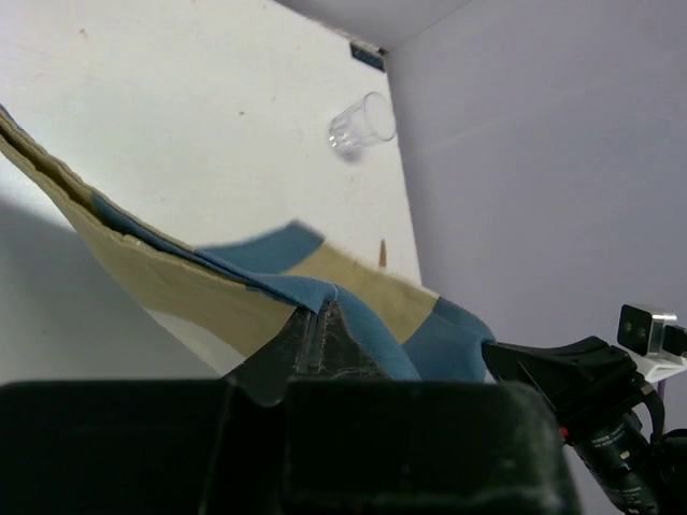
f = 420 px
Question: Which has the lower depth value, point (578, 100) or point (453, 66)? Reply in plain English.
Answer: Point (578, 100) is in front.

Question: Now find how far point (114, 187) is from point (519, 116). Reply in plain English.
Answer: They're about 26.5 inches apart.

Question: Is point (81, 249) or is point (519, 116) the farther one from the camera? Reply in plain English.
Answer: Point (519, 116), it's more distant.

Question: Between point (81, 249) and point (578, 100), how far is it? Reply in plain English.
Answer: Roughly 29.8 inches in a straight line.

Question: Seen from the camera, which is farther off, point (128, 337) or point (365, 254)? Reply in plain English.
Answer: Point (365, 254) lies farther out.

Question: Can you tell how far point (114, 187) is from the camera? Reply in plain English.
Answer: I'd estimate 18.1 inches.

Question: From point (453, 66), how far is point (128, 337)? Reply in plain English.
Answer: They're about 30.1 inches apart.

